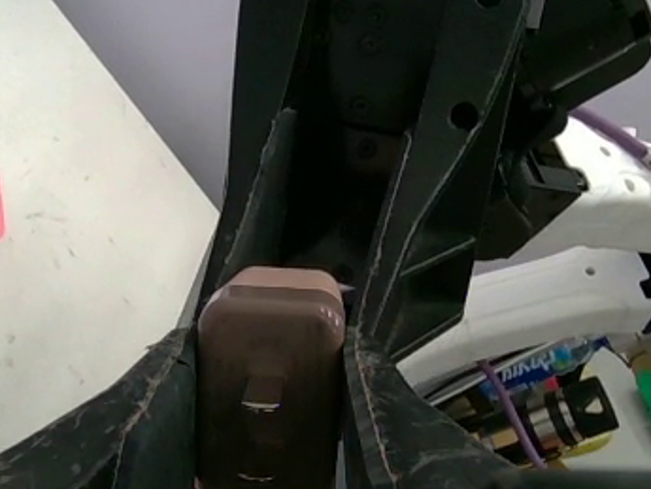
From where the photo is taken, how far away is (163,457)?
90 mm

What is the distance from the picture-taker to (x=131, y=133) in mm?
671

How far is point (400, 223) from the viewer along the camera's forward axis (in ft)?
0.585

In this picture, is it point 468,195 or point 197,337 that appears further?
point 468,195

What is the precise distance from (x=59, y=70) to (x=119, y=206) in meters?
0.128

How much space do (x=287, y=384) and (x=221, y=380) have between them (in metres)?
0.012

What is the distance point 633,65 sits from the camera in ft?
0.978

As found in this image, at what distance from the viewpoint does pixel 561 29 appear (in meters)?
0.272

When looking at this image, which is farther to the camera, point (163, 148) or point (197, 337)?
point (163, 148)

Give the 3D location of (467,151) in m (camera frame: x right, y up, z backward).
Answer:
(0.036, 0.023, -0.190)

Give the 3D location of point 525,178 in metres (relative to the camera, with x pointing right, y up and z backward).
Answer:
(0.090, 0.030, -0.338)

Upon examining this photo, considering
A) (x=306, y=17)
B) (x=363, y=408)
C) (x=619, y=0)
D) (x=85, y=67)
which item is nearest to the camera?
(x=363, y=408)

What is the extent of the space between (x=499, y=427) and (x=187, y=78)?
1.760 feet

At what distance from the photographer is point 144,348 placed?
1.774 feet

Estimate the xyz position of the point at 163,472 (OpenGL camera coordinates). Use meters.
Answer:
(-0.020, -0.028, -0.089)

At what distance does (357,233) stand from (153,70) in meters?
0.558

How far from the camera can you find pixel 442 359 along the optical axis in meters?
0.513

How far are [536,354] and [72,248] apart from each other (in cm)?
52.8

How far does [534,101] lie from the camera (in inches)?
11.85

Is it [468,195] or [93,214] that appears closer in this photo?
[468,195]

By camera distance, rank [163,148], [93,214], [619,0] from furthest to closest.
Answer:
[163,148] > [93,214] > [619,0]

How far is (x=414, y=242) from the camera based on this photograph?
0.630 ft
